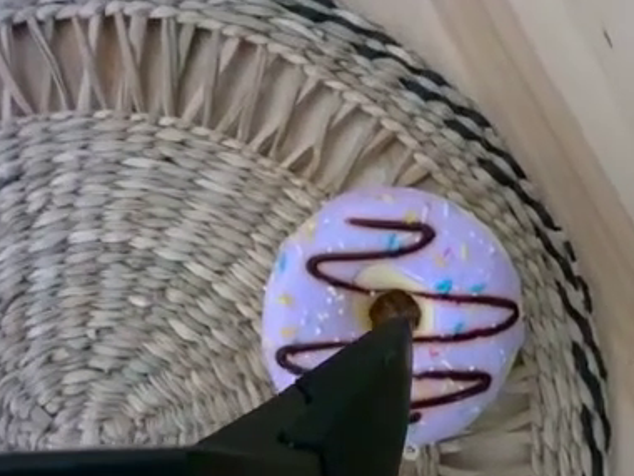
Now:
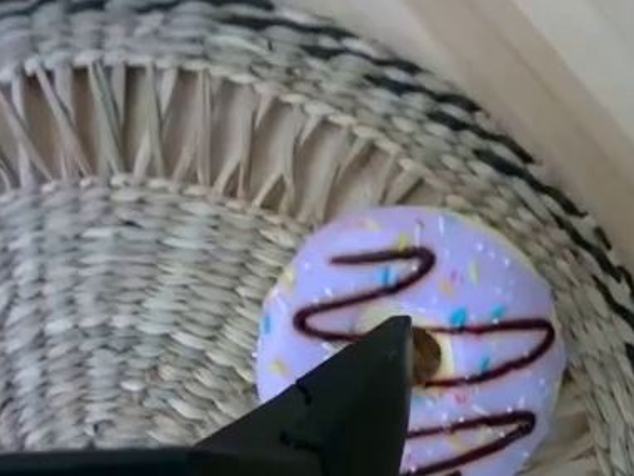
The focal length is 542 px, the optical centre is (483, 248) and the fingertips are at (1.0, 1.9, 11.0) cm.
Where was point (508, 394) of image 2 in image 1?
[472, 356]
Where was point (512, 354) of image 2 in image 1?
[482, 324]
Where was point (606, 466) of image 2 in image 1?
[537, 441]
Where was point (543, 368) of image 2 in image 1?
[504, 341]
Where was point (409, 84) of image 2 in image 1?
[435, 93]
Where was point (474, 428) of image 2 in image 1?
[440, 378]
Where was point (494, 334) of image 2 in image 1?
[471, 305]
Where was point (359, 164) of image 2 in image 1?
[380, 151]
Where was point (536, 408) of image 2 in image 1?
[493, 372]
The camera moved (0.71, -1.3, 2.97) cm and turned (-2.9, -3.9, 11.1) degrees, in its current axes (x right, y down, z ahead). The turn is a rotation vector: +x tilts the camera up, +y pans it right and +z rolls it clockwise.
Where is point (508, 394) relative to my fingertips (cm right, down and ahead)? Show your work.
Same point in image 1: (472, 356)
Lens distortion: small
Corrected for the turn = (472, 356) rotated by (2.9, 3.9, -11.1) degrees = (527, 325)
Disparity in y = 325 − 394 = -69 px
Pixels from centre = 325 − 248 = 77 px
Depth = (focal length × move down − pixels from centre × move ahead) ÷ disparity = (542 × (-1.3) − 77 × 2.97) ÷ (-69) = (-704.6 − 228.69) ÷ (-69) = -933.29 ÷ (-69) = 13.5 cm
Right of the camera = (x − centre x) × depth ÷ focal length = (508 − 483) × 13.5 ÷ 542 = 0.6 cm
Down from the camera = (y − centre y) × depth ÷ focal length = (394 − 248) × 13.5 ÷ 542 = 3.6 cm
Offset = (right, down, depth) − fingertips = (0.6, 3.6, 13.5) − (1.0, 1.9, 11.0) = (-0.4, 1.7, 2.5) cm
Between the fingers? no
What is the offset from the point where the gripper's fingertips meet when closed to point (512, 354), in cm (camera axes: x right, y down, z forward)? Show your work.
Same point in image 1: (482, 324)
Lens distortion: small
Corrected for the turn = (482, 324) rotated by (2.9, 3.9, -11.1) degrees = (531, 292)
Disparity in y = 292 − 354 = -62 px
Pixels from centre = 292 − 248 = 44 px
Depth = (focal length × move down − pixels from centre × move ahead) ÷ disparity = (542 × (-1.3) − 44 × 2.97) ÷ (-62) = (-704.6 − 130.68) ÷ (-62) = -835.28 ÷ (-62) = 13.5 cm
Right of the camera = (x − centre x) × depth ÷ focal length = (512 − 483) × 13.5 ÷ 542 = 0.7 cm
Down from the camera = (y − centre y) × depth ÷ focal length = (354 − 248) × 13.5 ÷ 542 = 2.6 cm
Offset = (right, down, depth) − fingertips = (0.7, 2.6, 13.5) − (1.0, 1.9, 11.0) = (-0.3, 0.7, 2.5) cm
Between the fingers? no
